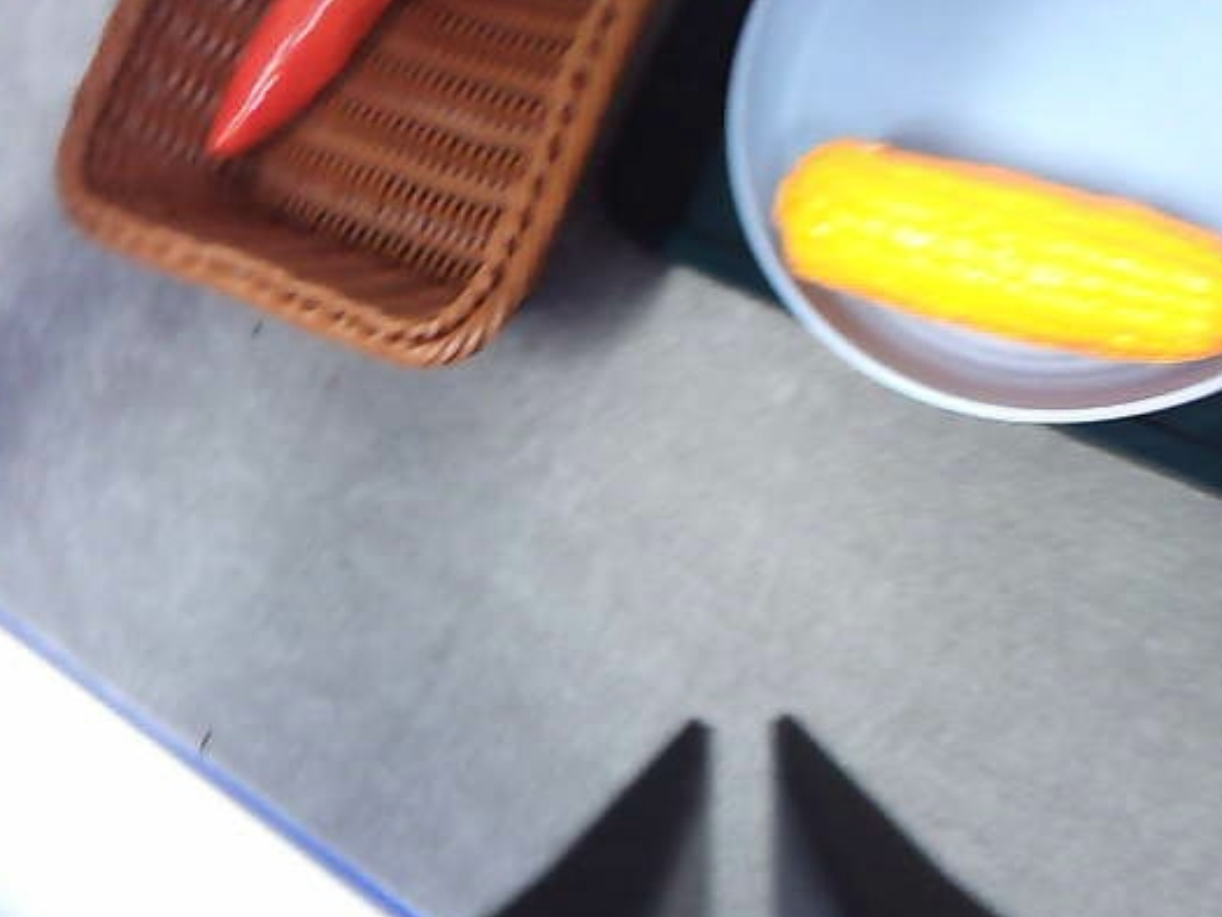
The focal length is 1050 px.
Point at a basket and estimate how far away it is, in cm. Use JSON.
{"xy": [387, 222], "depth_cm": 38.5}
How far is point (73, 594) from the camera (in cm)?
41.5
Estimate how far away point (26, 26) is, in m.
0.472
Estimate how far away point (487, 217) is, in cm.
37.2
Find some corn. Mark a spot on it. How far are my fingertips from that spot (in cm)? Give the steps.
Where the fingertips would meet: pixel (743, 749), depth ≈ 12.3 cm
Corn: pixel (992, 250), depth ≈ 28.8 cm
Forward = object depth − fingertip depth = 28.8 − 12.3 = 16.5 cm
Right of the fingertips ≈ 7.0 cm
Down from the fingertips ≈ -9.7 cm
Total distance = √(forward² + right² + down²) = √(16.5² + 7.0² + (-9.7)²) = 20.4 cm
